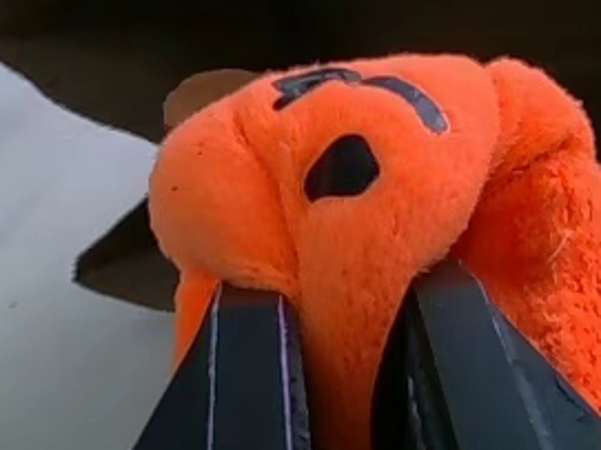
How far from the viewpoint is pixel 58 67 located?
19.9 cm

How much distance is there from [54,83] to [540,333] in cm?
14.2

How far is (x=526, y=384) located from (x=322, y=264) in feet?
0.071

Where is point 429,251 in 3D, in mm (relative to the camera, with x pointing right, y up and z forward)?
(12, -2, 82)

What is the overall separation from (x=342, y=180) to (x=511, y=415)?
28 mm

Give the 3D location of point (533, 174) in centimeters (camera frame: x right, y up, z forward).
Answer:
(2.6, 0.6, 9.8)

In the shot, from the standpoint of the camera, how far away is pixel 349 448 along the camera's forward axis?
76mm

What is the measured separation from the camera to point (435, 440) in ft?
0.211

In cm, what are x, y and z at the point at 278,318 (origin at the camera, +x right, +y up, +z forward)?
(-0.2, -0.8, 7.7)

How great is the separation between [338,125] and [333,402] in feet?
0.091

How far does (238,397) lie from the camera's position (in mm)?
68

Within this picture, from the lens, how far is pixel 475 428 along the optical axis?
0.210 feet

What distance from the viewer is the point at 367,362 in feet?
0.254

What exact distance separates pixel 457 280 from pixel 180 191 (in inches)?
1.19

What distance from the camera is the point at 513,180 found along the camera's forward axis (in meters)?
0.098

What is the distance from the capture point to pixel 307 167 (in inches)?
3.40

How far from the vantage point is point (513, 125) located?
0.325ft
